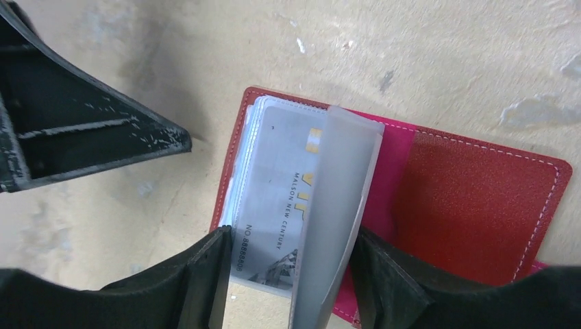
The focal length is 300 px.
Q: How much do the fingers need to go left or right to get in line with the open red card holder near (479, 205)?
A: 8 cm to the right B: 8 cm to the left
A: A
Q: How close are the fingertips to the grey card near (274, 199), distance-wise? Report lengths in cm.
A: 2 cm.
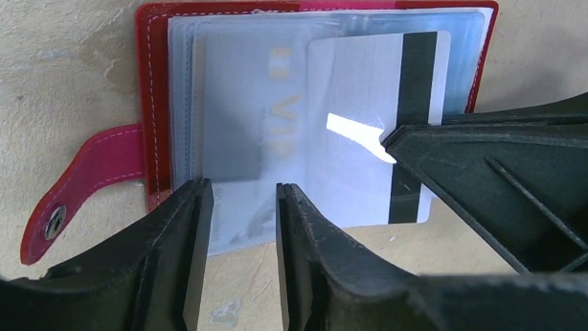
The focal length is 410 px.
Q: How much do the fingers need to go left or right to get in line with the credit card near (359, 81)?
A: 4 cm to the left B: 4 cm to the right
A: B
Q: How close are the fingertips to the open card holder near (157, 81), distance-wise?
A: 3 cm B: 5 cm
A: B
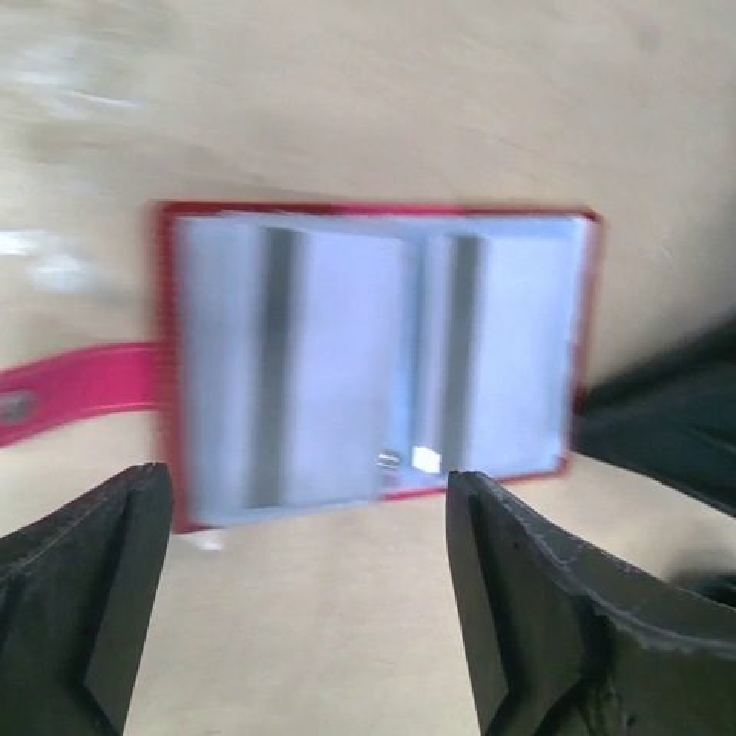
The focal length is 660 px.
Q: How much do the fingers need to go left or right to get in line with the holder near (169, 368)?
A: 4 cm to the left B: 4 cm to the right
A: A
